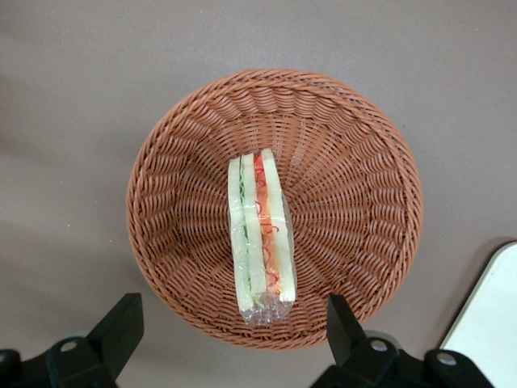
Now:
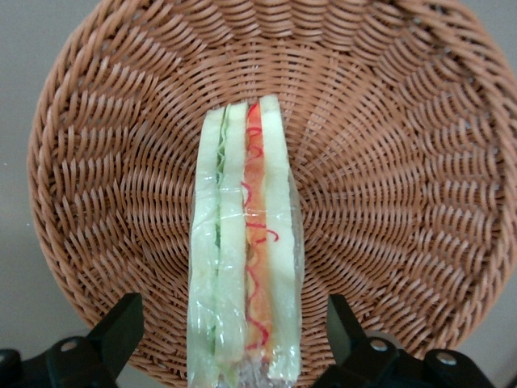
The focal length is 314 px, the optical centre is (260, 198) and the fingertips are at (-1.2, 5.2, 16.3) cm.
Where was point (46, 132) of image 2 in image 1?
[139, 181]
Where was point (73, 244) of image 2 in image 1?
[151, 248]
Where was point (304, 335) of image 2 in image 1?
[303, 299]
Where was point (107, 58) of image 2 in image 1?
[172, 137]
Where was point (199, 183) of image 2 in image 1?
[231, 204]
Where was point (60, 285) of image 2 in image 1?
[144, 274]
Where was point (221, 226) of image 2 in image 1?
[247, 226]
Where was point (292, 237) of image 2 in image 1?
[286, 228]
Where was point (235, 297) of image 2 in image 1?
[259, 262]
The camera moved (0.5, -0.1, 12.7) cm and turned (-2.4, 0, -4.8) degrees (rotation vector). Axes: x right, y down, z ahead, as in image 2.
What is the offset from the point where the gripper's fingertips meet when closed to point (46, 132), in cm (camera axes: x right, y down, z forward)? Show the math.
Match in image 1: (139, 181)
Lens distortion: small
Corrected for the turn = (139, 181) rotated by (2.4, 0, 4.8) degrees = (141, 158)
Shift in x = 141 − 46 = 95 px
Pixels from centre = 141 − 260 = -119 px
Depth = (focal length × move right − pixels from centre × move ahead) / shift = (314 × 0.5 − (-119) × 12.7) / 95 = (157 − (-1511.3)) / 95 = 1668.3 / 95 = 17.6 cm
Right of the camera = (x − centre x) × depth / focal length = (46 − 260) × 17.6 / 314 = -12.0 cm
Down from the camera = (y − centre y) × depth / focal length = (132 − 198) × 17.6 / 314 = -3.7 cm
From the fingertips = (right, down, depth) − fingertips = (-12.0, -3.7, 17.6) − (-1.2, 5.2, 16.3) = (-10.8, -8.9, 1.3) cm
Between the fingers? no
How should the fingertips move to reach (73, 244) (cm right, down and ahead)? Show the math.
Match in image 1: (151, 248)
Lens distortion: small
Corrected for the turn = (151, 248) rotated by (2.4, 0, 4.8) degrees = (148, 225)
Shift in x = 148 − 73 = 75 px
Pixels from centre = 148 − 260 = -112 px
Depth = (focal length × move right − pixels from centre × move ahead) / shift = (314 × 0.5 − (-112) × 12.7) / 75 = (157 − (-1422.4)) / 75 = 1579.4 / 75 = 21.1 cm
Right of the camera = (x − centre x) × depth / focal length = (73 − 260) × 21.1 / 314 = -12.6 cm
Down from the camera = (y − centre y) × depth / focal length = (244 − 198) × 21.1 / 314 = 3.1 cm
From the fingertips = (right, down, depth) − fingertips = (-12.6, 3.1, 21.1) − (-1.2, 5.2, 16.3) = (-11.4, -2.1, 4.8) cm
Between the fingers? no
